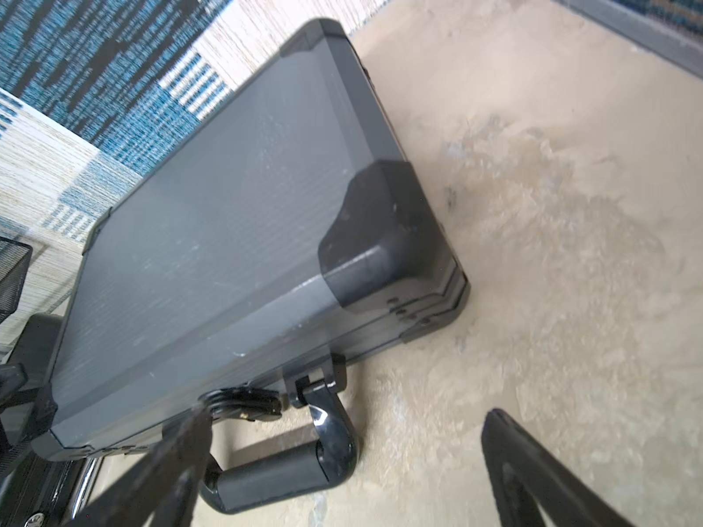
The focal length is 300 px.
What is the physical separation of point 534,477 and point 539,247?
0.14m

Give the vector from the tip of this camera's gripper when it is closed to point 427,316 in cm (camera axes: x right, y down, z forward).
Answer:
(4.2, -2.3, 6.8)

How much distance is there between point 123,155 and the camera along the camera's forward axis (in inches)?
17.81

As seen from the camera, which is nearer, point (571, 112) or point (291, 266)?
point (291, 266)

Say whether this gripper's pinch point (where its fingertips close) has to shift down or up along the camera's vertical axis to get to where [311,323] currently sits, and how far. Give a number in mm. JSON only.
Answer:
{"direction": "up", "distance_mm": 25}

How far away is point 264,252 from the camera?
15.2 cm

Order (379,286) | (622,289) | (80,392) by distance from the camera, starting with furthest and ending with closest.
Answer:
(80,392) > (622,289) > (379,286)

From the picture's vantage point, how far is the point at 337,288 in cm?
12.6

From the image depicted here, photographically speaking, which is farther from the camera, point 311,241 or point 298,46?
point 298,46

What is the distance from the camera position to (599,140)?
18.4cm

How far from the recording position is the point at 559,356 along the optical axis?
0.16 metres

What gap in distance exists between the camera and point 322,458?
0.593 ft

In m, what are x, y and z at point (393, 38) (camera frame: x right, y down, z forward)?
(0.047, -0.236, 0.334)

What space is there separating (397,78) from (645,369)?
292 millimetres

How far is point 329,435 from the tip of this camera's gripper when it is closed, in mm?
93

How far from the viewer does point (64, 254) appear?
0.56m

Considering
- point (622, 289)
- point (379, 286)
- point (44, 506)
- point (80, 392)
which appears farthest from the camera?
point (44, 506)

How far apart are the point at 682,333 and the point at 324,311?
16.5 centimetres

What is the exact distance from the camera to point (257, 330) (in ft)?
0.47

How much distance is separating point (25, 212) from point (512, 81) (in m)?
0.71

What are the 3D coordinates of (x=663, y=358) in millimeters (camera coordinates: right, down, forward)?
(144, 41, 139)

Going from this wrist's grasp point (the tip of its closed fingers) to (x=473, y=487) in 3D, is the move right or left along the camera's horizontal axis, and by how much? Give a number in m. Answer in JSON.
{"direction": "right", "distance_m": 0.064}

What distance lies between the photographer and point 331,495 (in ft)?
0.63

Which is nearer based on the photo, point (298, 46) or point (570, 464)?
point (570, 464)

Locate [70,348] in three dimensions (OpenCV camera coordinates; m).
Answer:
(-0.221, 0.062, 0.230)

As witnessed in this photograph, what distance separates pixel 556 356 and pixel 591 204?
85 mm

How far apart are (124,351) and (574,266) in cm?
27.8
